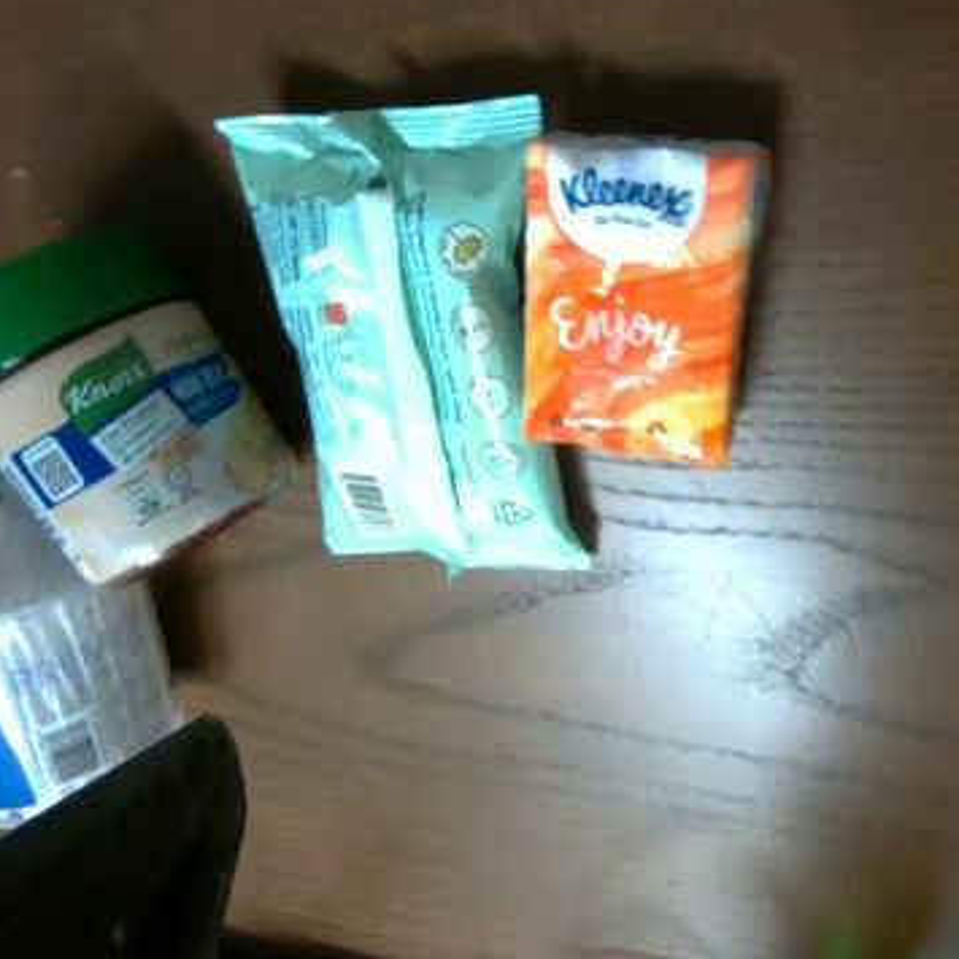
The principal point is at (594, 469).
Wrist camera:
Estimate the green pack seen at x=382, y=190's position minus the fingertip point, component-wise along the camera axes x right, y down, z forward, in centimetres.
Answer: (-5.0, -10.1, 11.4)
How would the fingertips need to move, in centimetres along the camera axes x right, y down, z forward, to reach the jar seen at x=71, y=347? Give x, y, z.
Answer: (-13.0, -6.5, 12.2)
